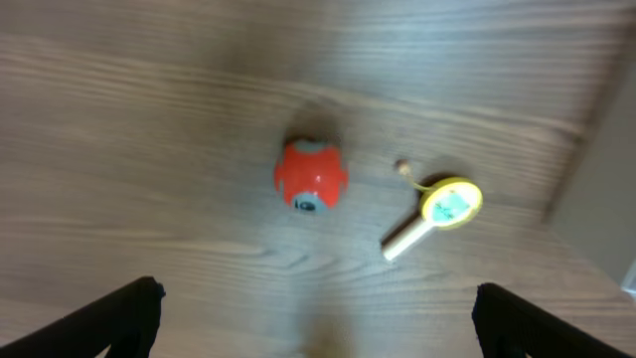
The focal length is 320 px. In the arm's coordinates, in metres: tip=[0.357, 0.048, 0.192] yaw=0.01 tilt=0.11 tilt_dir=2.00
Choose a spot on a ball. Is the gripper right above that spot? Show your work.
Ball: at (310, 170)
Spot straight below the gripper: (327, 157)
Offset right in the image ~ -0.012 m
Offset up in the image ~ -0.008 m
Image right, in the arm's axes = (cos(yaw), sin(yaw)) = (cos(0.01), sin(0.01)) = (1.000, 0.010)
Image up, in the arm's axes = (-sin(yaw), cos(yaw)) = (-0.010, 1.000)
Move = offset right * image right + offset up * image up = -0.012 * (1.000, 0.010) + (-0.008) * (-0.010, 1.000) = (-0.012, -0.008) m
Goal = tip + move = (0.357, 0.048) + (-0.012, -0.008) = (0.345, 0.040) m
Distance to move = sqrt((-0.012)**2 + (-0.008)**2) = 0.014 m
Lined up (within 0.02 m)? 0.014 < 0.02, so yes
